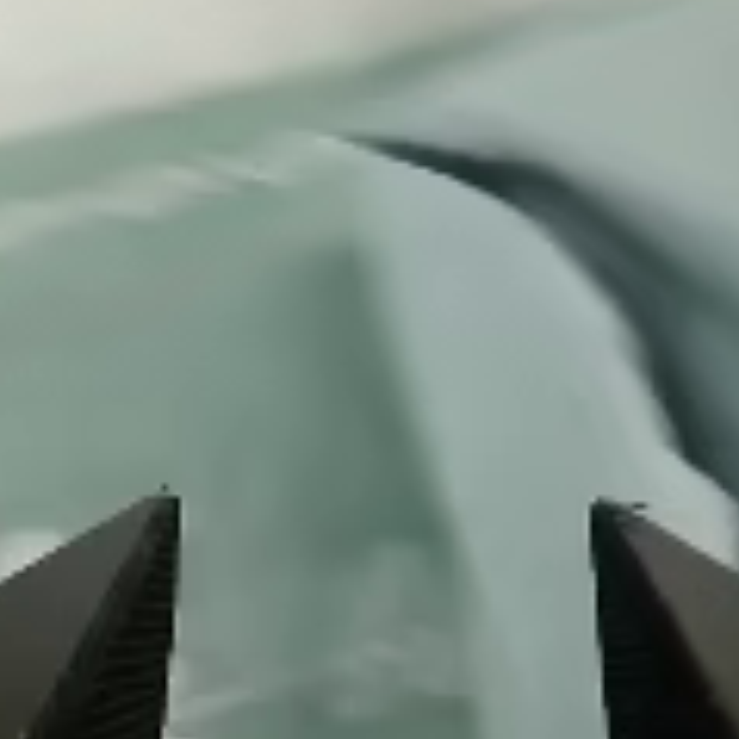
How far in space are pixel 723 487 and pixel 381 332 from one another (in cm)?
10.0

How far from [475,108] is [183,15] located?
0.074 m

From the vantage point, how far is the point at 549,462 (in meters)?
0.369

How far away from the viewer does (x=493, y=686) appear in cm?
36.5

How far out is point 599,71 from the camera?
14.68 inches

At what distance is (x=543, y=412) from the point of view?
36.9 cm

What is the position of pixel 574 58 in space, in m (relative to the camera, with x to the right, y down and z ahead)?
(0.051, -0.078, 0.371)

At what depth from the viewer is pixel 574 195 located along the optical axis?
371 millimetres

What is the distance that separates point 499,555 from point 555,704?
0.040 metres

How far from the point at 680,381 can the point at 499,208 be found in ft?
0.216

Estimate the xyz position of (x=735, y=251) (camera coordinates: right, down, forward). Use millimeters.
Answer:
(95, -30, 383)

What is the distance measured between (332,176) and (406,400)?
0.185 feet

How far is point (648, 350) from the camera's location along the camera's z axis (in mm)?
379

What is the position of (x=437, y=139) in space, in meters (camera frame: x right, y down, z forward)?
(0.017, -0.056, 0.362)

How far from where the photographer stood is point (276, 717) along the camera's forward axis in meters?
0.350

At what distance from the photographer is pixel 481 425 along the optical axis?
0.364 metres

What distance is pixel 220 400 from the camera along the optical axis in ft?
1.139
